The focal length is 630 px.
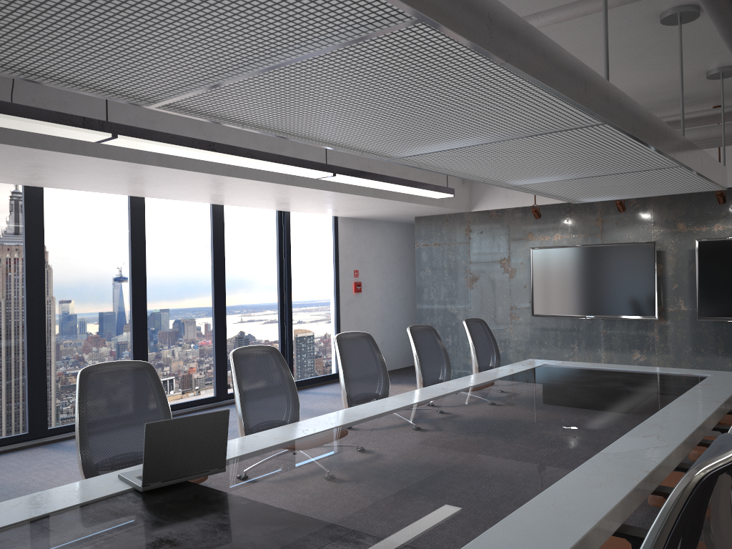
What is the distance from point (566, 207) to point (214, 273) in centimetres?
472

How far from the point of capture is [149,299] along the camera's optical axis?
735 centimetres

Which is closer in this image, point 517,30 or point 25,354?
point 517,30

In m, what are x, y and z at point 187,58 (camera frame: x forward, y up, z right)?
(2.10, 0.72, -0.59)

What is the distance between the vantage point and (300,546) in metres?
1.96

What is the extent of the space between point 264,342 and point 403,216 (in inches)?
117

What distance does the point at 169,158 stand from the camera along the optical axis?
17.5 feet

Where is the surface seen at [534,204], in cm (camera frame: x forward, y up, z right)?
(879, 98, 233)

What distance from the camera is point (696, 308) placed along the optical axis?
754 cm

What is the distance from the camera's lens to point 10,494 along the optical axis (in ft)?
15.8

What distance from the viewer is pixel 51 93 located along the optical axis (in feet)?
15.0

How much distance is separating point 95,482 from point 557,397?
290cm

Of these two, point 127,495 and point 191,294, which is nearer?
point 127,495

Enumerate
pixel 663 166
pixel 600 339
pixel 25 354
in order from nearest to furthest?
pixel 663 166 → pixel 25 354 → pixel 600 339

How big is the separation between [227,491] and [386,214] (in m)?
7.36

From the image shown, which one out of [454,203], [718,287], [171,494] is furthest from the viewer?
[454,203]

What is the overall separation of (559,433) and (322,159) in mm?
4360

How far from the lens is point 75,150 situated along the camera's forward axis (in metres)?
4.69

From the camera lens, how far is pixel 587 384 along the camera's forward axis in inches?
187

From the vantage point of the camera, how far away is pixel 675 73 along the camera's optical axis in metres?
5.69

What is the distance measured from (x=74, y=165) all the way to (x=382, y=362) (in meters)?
2.93

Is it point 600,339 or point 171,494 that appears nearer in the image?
point 171,494

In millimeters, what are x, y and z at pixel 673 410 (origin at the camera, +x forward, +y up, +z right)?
(3755, -807, 1819)
